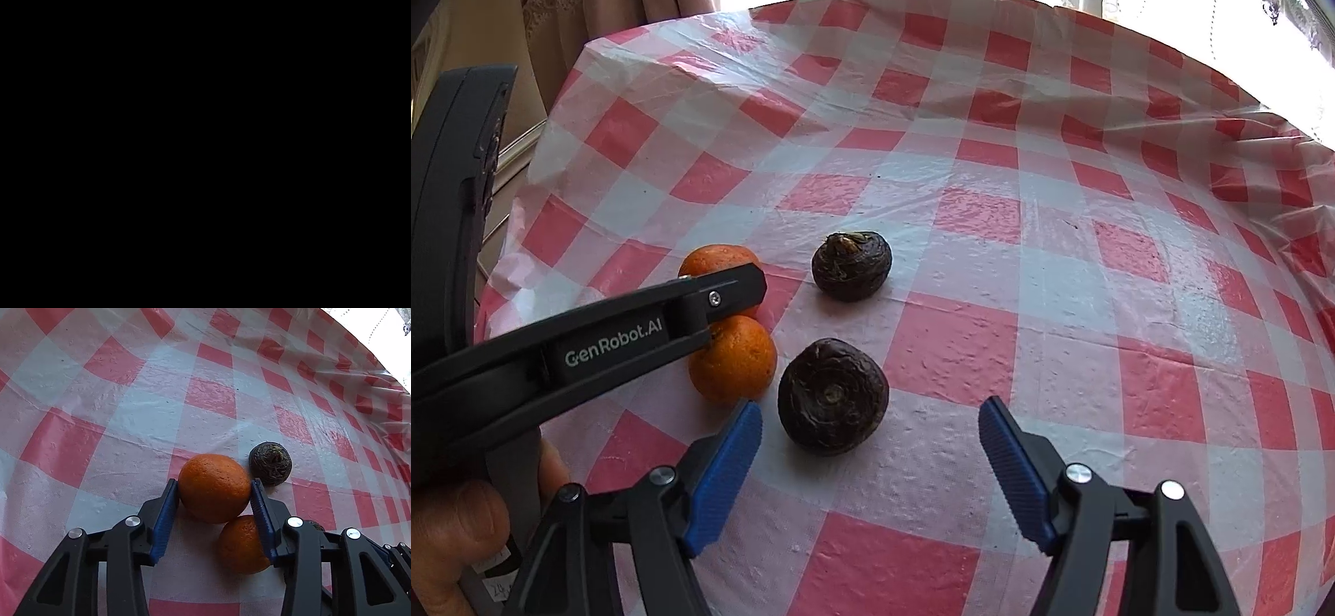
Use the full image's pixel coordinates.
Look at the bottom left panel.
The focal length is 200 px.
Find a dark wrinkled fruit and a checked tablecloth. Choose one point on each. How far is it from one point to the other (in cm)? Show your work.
Dark wrinkled fruit: pixel (270, 463), depth ≈ 15.4 cm
Checked tablecloth: pixel (118, 402), depth ≈ 16.0 cm
Gap across the image ≈ 14.0 cm
Depth gap = 16.0 - 15.4 = 0.6 cm
Distance = √(gap across the image² + depth gap²) = √(14.0² + 0.6²) = 14.0 cm
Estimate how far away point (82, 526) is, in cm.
9.0
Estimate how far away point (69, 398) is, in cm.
13.7
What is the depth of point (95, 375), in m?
0.163
